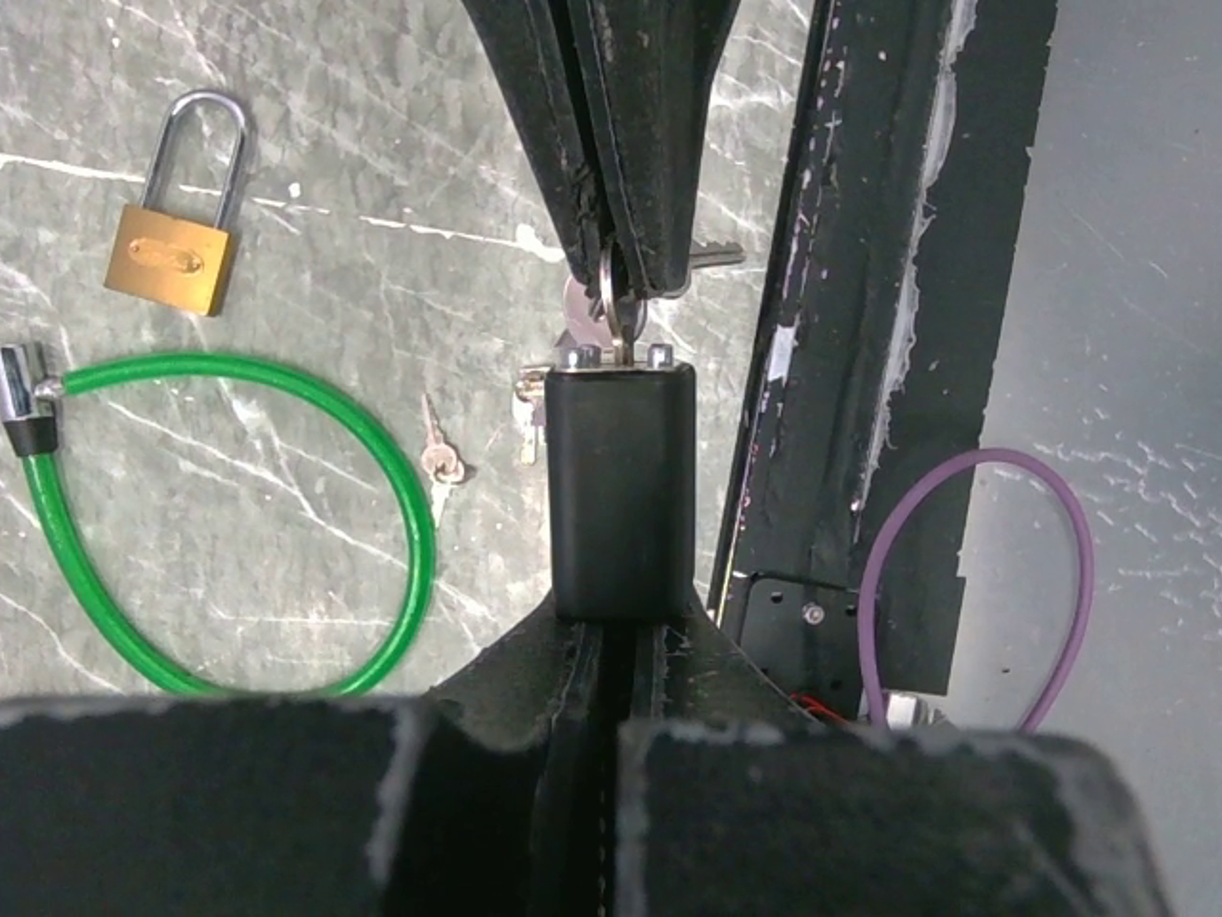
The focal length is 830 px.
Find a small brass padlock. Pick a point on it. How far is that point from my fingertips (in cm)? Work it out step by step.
Where the fingertips would meet: at (638, 560), depth ≈ 14.9 cm
Small brass padlock: at (170, 253), depth ≈ 42.3 cm
Ahead = object depth − fingertip depth = 42.3 − 14.9 = 27.4 cm
Right of the fingertips ≈ -25.3 cm
Down from the fingertips ≈ -12.6 cm
Straight-line distance = √(ahead² + right² + down²) = √(27.4² + (-25.3)² + (-12.6)²) = 39.4 cm
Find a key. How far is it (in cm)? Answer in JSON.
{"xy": [440, 459], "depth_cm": 44.0}
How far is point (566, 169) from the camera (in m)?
0.10
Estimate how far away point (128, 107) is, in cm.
43.4
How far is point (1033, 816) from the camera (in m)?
0.03
